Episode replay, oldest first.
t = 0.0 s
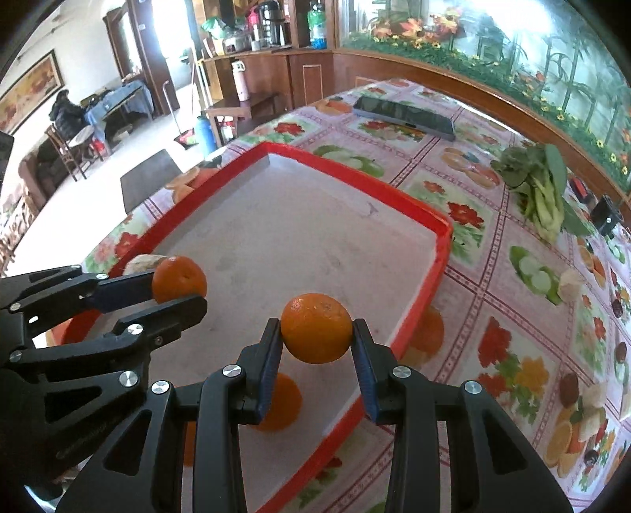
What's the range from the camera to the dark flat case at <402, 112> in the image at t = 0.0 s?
31.4 cm.
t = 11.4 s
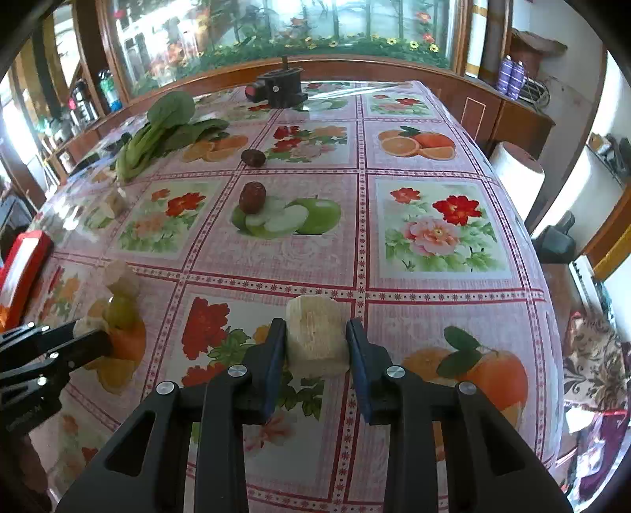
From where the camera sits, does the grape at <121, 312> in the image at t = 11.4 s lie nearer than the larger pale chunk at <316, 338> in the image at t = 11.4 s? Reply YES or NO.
NO.
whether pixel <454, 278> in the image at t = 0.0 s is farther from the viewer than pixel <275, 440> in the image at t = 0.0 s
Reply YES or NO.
YES.
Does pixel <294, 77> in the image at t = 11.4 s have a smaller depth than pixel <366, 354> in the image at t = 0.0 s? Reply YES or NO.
NO.
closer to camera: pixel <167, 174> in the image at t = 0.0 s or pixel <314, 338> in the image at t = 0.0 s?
Pixel <314, 338> in the image at t = 0.0 s.
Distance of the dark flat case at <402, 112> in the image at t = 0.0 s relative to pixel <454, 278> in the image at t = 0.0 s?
29.1 cm.
